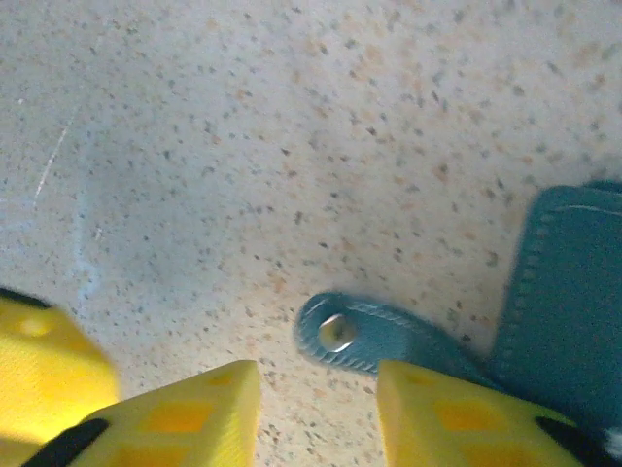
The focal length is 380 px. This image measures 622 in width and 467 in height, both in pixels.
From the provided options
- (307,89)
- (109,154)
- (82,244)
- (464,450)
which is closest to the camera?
(464,450)

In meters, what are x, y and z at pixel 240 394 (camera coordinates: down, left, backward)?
(0.031, 0.014, -0.074)

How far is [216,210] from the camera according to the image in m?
0.146

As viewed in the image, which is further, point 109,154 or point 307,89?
point 109,154

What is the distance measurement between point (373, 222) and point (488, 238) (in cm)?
3.1

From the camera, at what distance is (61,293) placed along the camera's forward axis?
0.744 feet

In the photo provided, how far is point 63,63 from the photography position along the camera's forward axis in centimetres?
20.7

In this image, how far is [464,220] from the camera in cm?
9.5

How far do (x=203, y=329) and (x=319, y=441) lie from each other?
6.3 centimetres

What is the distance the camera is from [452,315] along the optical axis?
9.9cm

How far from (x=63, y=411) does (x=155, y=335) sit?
72 mm

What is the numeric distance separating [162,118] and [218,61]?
38 millimetres

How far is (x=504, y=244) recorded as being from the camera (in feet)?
0.297

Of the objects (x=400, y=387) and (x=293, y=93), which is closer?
(x=400, y=387)

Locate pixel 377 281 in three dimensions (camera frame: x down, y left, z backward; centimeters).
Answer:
(1.3, -1.9, -11.0)

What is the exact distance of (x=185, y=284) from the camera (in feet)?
0.524

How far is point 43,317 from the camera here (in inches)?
4.38
